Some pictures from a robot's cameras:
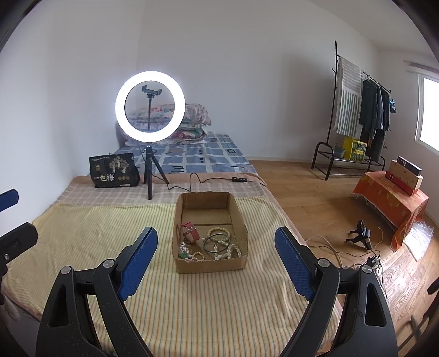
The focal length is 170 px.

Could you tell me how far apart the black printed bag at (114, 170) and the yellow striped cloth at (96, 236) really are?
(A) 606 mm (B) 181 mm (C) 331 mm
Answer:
C
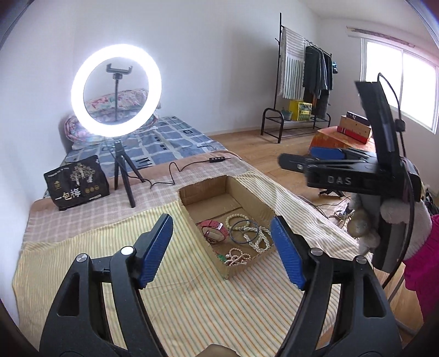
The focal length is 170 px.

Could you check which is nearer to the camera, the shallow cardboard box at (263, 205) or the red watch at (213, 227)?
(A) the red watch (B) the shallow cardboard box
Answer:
A
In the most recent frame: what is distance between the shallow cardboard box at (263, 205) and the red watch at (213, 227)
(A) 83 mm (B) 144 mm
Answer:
B
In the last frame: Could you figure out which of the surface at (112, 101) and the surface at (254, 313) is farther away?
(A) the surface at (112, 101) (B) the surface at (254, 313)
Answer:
A
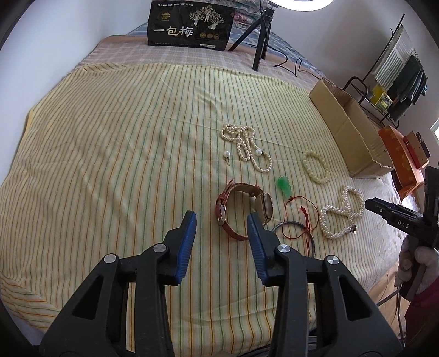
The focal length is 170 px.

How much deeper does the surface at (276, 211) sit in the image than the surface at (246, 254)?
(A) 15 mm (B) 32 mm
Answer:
B
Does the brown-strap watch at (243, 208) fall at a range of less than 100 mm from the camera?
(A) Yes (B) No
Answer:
B
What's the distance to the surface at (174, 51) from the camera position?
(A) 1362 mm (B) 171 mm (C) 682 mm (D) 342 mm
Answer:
D
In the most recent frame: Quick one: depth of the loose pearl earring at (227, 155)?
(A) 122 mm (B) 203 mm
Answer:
B
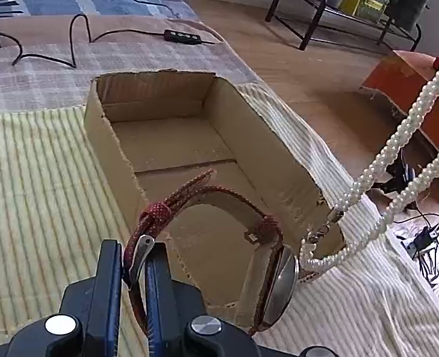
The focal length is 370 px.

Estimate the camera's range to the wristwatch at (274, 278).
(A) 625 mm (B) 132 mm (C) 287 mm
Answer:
B
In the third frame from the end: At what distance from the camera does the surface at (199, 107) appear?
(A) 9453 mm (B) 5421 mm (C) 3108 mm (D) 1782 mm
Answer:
D
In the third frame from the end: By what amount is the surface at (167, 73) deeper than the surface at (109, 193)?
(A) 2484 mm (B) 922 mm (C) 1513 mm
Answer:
B
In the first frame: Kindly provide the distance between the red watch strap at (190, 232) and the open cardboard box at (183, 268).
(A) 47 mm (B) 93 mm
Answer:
B
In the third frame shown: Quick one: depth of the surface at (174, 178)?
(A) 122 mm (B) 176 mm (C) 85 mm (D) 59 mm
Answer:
B
